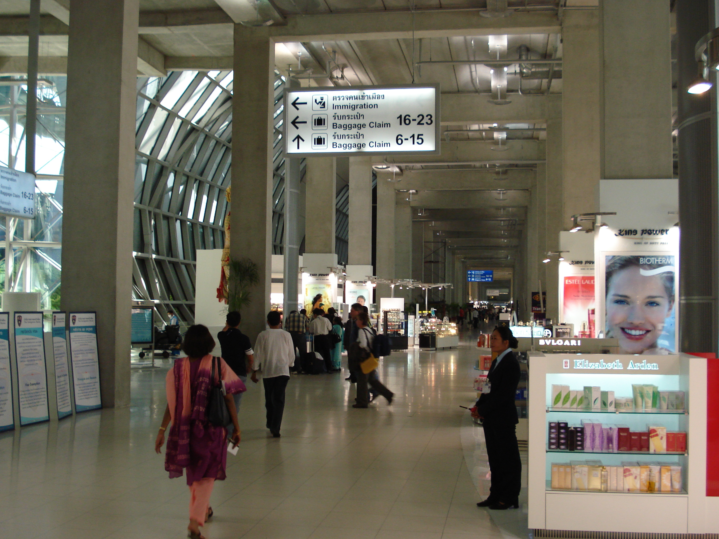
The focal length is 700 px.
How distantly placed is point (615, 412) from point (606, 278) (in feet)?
17.3

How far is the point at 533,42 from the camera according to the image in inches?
680

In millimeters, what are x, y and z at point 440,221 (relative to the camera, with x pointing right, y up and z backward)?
(5148, 3029, -44258)

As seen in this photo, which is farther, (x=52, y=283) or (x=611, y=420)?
(x=52, y=283)

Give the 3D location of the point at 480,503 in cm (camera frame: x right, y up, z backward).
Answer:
(88, -171, -505)

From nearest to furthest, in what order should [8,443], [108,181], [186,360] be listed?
[186,360] → [8,443] → [108,181]

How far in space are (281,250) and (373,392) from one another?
25637mm

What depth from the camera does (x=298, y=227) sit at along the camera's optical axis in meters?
16.7

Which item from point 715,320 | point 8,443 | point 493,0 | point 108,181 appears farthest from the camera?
point 493,0

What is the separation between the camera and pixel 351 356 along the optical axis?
1003 centimetres

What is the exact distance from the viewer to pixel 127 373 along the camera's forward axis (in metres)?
9.78

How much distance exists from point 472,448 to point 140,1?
1165 centimetres

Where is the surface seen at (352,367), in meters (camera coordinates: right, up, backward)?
(-0.11, -1.49, -10.51)

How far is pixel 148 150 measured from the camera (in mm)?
22431

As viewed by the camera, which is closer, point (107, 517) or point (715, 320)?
point (107, 517)

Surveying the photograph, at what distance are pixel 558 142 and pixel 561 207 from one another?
2.74 m

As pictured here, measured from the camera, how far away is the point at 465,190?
116ft

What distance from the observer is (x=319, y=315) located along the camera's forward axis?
15035mm

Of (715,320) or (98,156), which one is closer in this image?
(715,320)

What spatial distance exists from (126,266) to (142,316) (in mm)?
6700

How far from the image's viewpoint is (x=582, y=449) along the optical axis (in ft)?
14.6

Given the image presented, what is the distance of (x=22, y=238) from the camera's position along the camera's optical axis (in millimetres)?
19309

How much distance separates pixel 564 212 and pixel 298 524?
12.0 metres
